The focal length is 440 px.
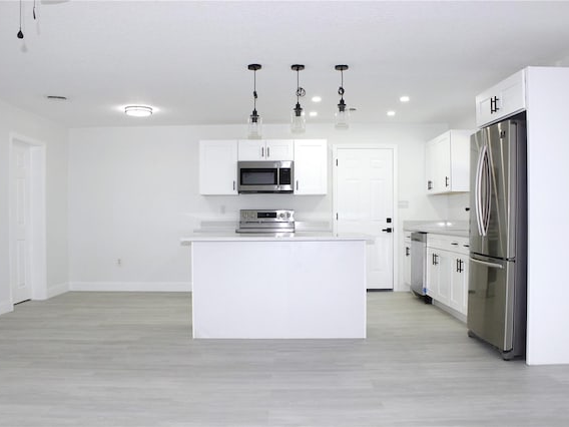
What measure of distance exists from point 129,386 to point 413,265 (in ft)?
13.0

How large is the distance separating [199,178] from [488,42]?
3.95m

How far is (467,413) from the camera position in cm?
237

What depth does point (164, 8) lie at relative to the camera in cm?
274

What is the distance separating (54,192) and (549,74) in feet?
19.4

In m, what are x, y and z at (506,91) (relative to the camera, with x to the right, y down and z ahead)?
(1.70, -0.93, 3.33)

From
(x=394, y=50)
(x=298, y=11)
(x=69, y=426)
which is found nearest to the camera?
(x=69, y=426)

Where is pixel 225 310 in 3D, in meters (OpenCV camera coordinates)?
(-0.52, 0.86, 3.86)

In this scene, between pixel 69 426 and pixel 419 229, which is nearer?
pixel 69 426

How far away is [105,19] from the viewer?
2893 mm

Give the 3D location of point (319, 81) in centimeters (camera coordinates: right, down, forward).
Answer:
(34, -128, 422)

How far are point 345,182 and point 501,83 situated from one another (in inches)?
116

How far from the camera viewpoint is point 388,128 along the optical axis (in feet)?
20.4

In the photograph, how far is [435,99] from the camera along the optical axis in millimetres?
4895

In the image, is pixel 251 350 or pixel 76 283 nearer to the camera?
pixel 251 350

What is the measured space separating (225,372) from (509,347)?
207 cm

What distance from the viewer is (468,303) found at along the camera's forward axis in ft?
12.4

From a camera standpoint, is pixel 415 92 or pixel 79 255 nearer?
pixel 415 92

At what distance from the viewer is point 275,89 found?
14.7 feet

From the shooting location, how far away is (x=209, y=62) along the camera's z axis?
370 cm

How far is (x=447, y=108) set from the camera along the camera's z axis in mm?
5309

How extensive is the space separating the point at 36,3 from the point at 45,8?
0.09 m

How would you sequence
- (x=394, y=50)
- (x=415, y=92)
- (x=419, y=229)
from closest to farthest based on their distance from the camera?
(x=394, y=50) → (x=415, y=92) → (x=419, y=229)
